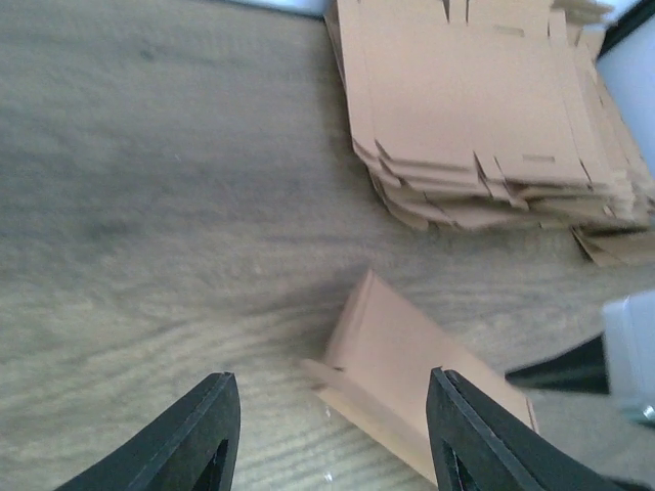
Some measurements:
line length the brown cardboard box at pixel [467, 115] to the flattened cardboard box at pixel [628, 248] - 278 millimeters
